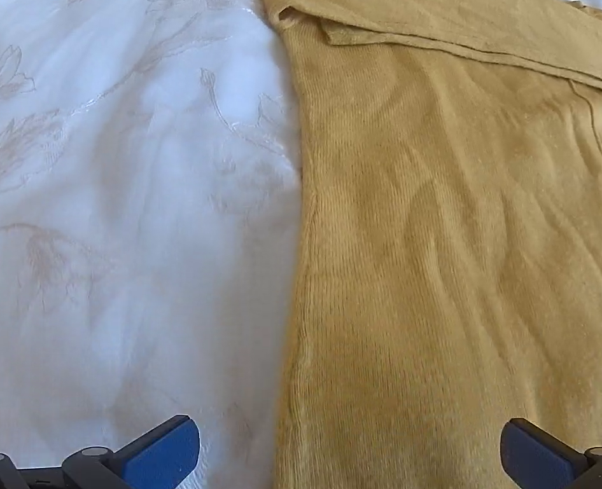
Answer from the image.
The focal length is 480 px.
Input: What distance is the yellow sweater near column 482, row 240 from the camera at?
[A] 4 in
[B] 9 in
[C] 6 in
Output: B
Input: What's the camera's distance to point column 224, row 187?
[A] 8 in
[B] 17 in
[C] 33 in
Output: A
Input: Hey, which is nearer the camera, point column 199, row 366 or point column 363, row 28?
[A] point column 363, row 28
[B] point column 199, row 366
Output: B
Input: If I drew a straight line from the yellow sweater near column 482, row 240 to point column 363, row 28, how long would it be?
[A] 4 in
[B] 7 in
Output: B
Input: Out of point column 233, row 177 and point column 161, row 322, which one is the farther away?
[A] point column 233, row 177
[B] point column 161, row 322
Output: A
